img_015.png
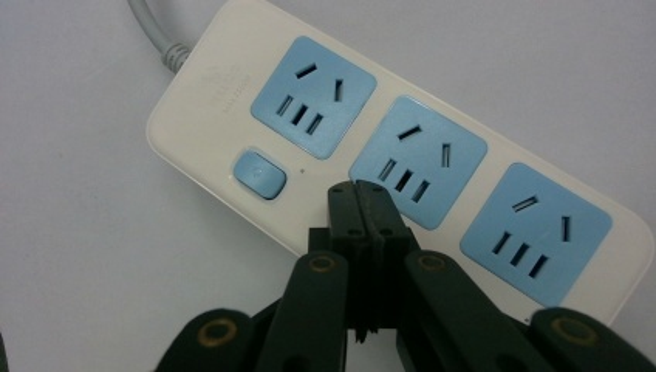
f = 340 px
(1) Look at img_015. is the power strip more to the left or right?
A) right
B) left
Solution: B) left
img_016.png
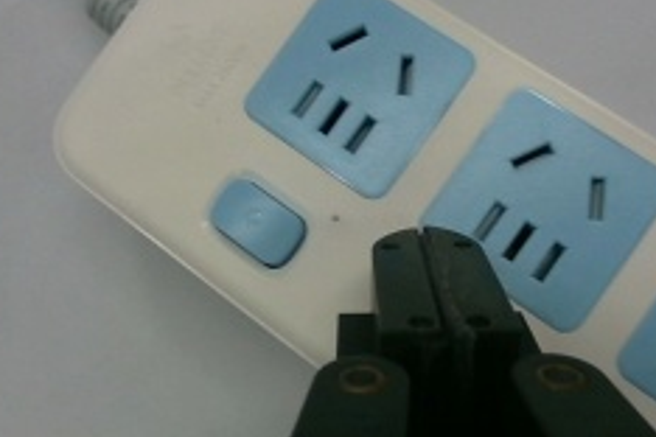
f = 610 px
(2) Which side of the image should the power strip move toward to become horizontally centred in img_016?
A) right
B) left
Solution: B) left
